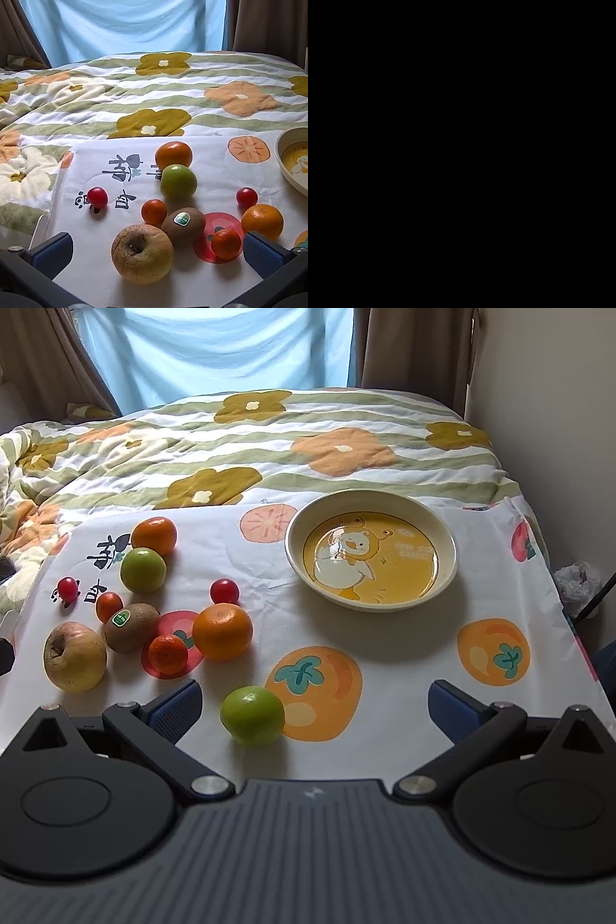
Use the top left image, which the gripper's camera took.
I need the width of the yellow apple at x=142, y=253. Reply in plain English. I'd put it at 73 millimetres.
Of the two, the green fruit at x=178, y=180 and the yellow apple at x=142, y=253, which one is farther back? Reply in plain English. The green fruit.
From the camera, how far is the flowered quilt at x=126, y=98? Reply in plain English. I'd estimate 1064 millimetres.
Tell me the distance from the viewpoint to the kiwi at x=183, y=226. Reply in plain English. 337 millimetres, roughly.
